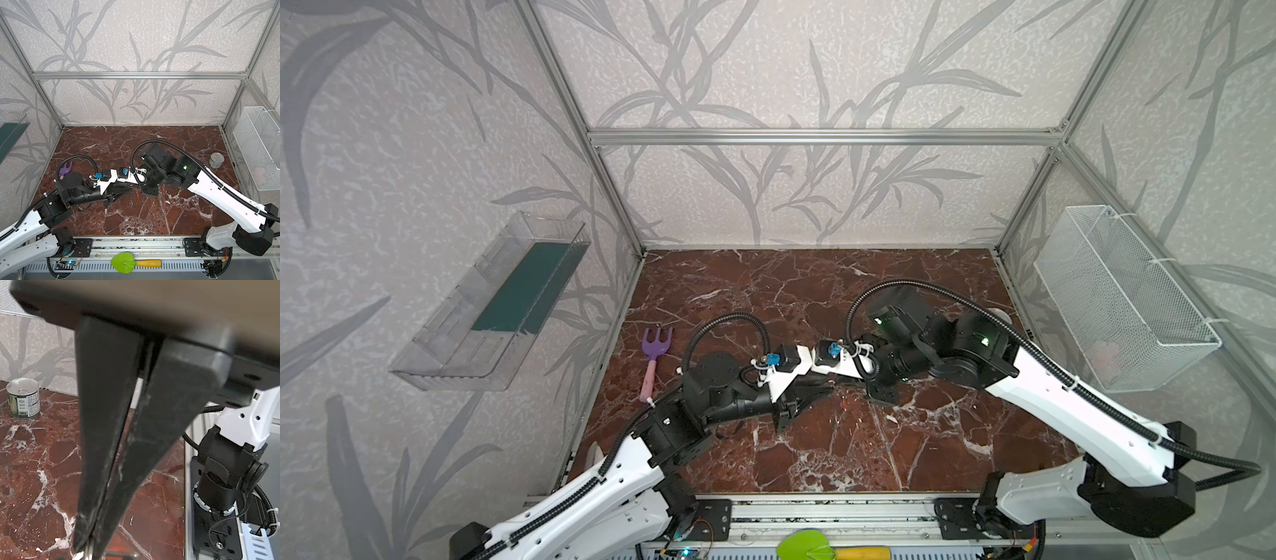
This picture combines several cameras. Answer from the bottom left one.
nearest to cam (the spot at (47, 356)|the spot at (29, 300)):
the spot at (29, 300)
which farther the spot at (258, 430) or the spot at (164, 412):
the spot at (258, 430)
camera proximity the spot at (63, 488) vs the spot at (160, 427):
the spot at (160, 427)
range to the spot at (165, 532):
458 mm
